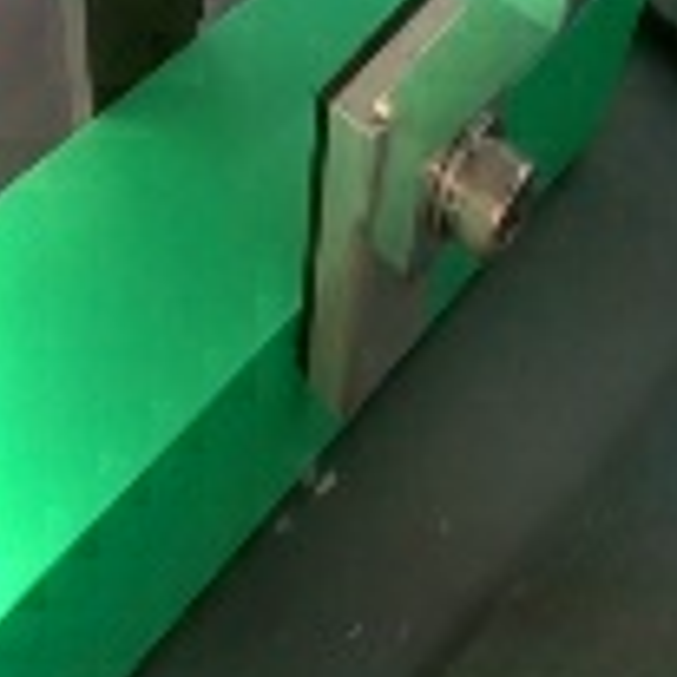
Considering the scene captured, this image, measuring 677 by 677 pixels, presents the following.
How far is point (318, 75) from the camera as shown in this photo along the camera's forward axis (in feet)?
0.537

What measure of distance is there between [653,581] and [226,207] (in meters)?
0.070

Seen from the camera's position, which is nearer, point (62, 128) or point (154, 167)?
point (154, 167)

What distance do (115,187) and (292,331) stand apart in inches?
1.20

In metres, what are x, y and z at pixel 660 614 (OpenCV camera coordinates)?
(0.042, 0.027, 0.139)

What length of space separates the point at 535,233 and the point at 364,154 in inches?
3.75

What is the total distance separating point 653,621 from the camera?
0.139m

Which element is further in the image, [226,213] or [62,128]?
[62,128]

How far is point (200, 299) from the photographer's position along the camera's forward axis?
0.451 feet

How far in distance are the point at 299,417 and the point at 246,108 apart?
36mm

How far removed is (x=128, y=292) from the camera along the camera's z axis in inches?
5.35

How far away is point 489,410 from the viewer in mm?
183

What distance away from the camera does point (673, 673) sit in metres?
0.130

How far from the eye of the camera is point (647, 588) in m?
0.144

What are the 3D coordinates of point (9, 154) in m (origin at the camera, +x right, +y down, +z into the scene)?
(-0.062, -0.026, 0.190)

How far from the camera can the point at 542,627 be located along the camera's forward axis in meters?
0.147

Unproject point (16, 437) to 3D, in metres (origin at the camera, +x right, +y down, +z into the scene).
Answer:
(-0.039, 0.009, 0.121)

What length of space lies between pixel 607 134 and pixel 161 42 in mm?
104

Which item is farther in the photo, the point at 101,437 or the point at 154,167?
the point at 154,167

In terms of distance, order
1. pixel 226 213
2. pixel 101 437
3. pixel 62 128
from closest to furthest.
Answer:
pixel 101 437 < pixel 226 213 < pixel 62 128

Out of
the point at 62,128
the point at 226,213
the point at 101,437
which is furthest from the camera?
the point at 62,128

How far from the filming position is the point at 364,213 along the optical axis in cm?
12.2

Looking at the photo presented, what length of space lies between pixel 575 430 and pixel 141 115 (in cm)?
8.5
